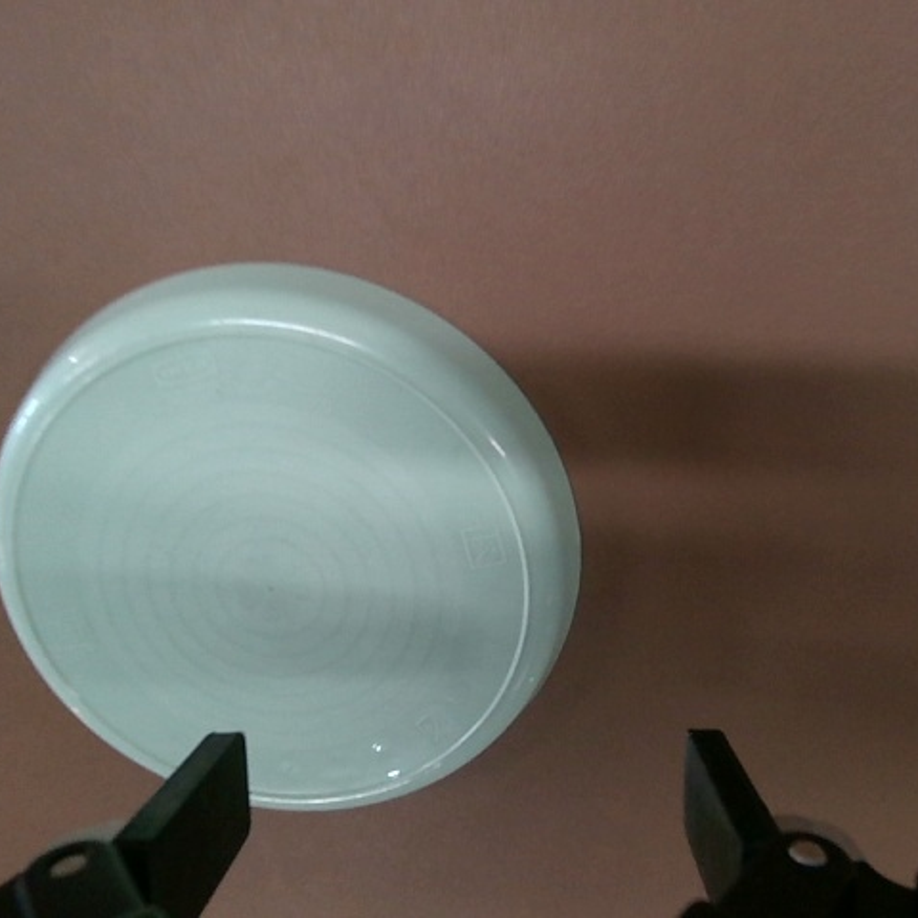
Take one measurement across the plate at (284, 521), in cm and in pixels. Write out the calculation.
Real size ~ 16.4 cm
Edge pixels: (2, 446), (568, 623)
Size in the image = sqrt((568 - 2)**2 + (623 - 446)**2) = 593 px
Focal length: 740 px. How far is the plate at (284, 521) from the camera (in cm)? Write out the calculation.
Distance from the camera = focal length * real size / size in the image = 740 * 16.4 / 593 = 20.5 cm
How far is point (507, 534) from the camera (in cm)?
20.1
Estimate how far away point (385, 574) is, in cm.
20.6
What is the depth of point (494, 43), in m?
0.184
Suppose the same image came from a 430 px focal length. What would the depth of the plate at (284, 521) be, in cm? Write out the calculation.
Distance from the camera = focal length * real size / size in the image = 430 * 16.4 / 593 = 11.9 cm
